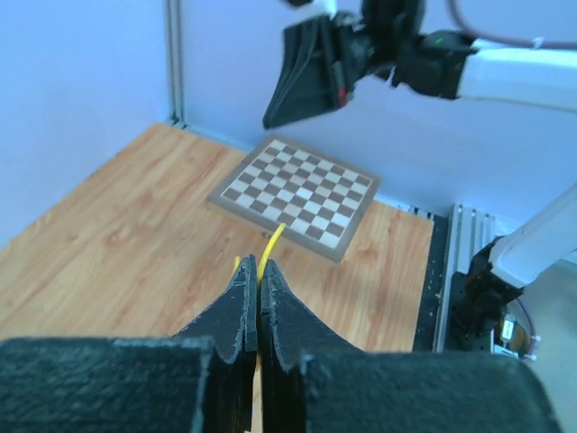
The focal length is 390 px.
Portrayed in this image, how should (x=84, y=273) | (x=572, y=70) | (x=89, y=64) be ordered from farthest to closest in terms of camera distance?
(x=89, y=64)
(x=84, y=273)
(x=572, y=70)

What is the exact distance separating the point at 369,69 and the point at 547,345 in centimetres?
57.1

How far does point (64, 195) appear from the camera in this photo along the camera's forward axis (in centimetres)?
74.4

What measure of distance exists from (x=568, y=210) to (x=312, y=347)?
1.767ft

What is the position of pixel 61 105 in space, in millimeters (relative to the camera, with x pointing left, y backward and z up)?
(402, -662, 196)

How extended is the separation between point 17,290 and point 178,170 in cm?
39.1

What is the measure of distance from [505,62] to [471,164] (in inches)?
19.09

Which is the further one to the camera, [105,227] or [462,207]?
[462,207]

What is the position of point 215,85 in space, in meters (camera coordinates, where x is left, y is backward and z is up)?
(0.180, -0.941, 0.319)

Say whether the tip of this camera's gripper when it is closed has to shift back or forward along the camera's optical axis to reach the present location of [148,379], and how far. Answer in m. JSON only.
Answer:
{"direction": "back", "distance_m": 0.118}

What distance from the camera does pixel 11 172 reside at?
607mm

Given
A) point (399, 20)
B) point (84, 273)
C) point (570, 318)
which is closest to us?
point (399, 20)

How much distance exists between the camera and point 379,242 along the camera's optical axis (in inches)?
31.54

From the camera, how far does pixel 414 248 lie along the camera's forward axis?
80.4 cm

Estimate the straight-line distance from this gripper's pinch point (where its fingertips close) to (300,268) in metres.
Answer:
0.58

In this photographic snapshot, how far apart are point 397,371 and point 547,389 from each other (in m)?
0.76

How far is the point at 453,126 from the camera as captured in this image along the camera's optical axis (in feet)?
2.67

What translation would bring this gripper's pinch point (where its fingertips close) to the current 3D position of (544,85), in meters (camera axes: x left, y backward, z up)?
(-0.262, -0.249, 0.148)

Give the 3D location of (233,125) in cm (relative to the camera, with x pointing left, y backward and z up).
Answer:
(14.2, -100.0, 23.3)

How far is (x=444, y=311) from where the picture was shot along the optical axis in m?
0.70

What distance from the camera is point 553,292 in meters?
0.78

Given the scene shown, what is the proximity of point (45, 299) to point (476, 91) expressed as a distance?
0.66 meters

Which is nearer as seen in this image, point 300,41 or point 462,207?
point 300,41

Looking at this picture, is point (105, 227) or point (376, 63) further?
point (105, 227)

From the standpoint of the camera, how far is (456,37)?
0.44 meters

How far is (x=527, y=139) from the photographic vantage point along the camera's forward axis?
781mm

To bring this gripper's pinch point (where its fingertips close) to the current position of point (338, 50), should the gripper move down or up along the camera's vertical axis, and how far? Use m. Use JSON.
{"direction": "up", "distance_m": 0.195}
